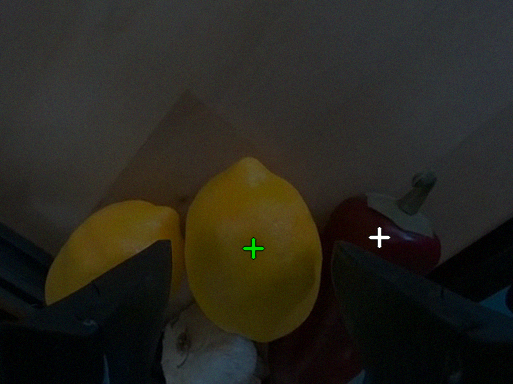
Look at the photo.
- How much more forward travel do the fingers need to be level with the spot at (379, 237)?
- ~0.6 inches
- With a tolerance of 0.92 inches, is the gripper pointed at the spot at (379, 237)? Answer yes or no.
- No
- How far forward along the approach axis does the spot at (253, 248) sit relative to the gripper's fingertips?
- ~0.3 inches
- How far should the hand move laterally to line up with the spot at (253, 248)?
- 0.2 inches right
